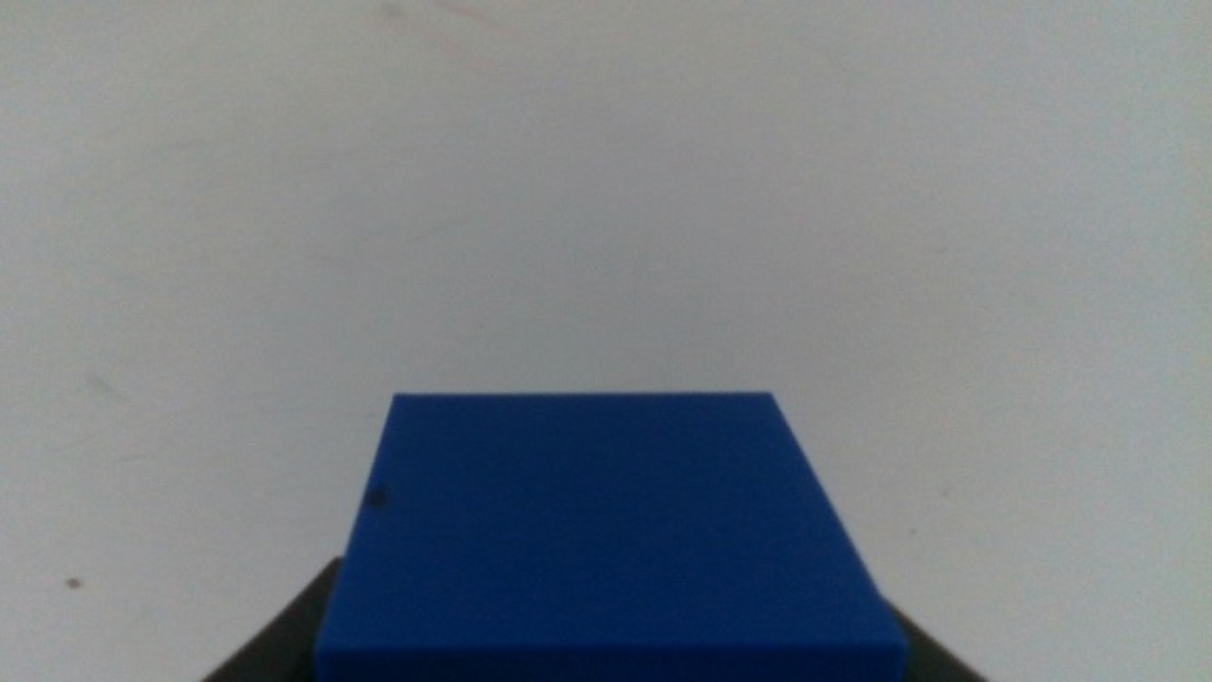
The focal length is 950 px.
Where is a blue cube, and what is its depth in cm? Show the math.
Position in the image: (604, 600)
Edge pixels: (341, 576), (866, 576)
Span in the image = 866 - 341 = 525 px
Real span ≈ 5.7 cm
Distance = focal length * real span / span in the image = 950 * 5.7 / 525 = 10.3 cm
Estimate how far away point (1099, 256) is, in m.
0.253
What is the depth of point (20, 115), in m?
0.261
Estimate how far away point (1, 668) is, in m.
0.275
